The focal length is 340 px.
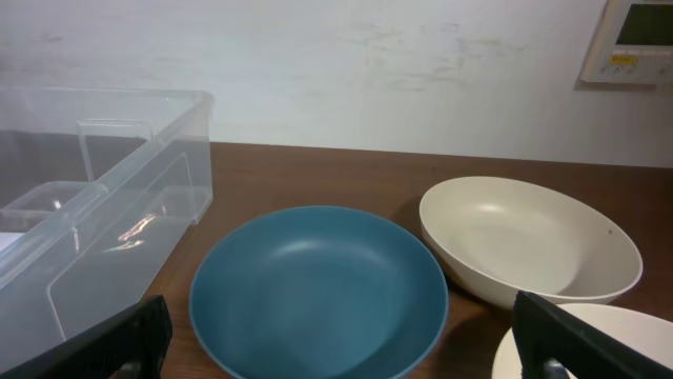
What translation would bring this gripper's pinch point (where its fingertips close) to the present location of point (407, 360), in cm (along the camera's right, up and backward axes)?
(5.2, -8.4, -14.1)

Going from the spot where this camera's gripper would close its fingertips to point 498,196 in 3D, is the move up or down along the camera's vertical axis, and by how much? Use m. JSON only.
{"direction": "up", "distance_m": 0.025}

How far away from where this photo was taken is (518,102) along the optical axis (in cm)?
56.4

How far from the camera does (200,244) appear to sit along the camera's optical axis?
38.4 centimetres

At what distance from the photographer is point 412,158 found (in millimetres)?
604

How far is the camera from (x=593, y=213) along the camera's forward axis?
14.42 inches

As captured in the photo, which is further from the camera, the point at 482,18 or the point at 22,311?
the point at 482,18

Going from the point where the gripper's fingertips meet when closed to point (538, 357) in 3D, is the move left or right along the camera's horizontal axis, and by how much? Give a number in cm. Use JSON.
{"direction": "right", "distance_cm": 4.7}

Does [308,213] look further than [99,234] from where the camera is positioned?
Yes

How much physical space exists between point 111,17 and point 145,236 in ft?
1.462

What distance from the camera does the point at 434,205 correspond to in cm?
40.9

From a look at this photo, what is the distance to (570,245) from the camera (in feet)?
1.240

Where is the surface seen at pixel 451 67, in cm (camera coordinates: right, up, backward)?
(19.0, 19.4, -54.6)

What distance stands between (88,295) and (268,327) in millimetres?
135

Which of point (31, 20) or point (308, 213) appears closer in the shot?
point (308, 213)

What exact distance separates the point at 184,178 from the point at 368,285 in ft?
0.739

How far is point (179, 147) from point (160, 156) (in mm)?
41

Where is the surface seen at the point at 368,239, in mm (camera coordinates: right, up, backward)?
(37, -53, -356)

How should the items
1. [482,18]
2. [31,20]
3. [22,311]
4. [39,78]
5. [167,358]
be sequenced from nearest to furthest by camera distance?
1. [22,311]
2. [167,358]
3. [482,18]
4. [31,20]
5. [39,78]

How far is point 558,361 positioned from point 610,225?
36.3cm

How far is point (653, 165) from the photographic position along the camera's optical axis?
23.48 inches

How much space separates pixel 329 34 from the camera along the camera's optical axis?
1.763 feet

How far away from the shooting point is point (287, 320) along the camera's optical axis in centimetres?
29.8

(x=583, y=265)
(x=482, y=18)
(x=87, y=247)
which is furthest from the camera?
(x=482, y=18)

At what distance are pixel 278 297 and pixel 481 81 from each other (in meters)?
0.465

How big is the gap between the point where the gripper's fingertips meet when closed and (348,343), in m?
0.208

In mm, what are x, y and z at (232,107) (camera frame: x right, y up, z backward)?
(-179, 143, -607)
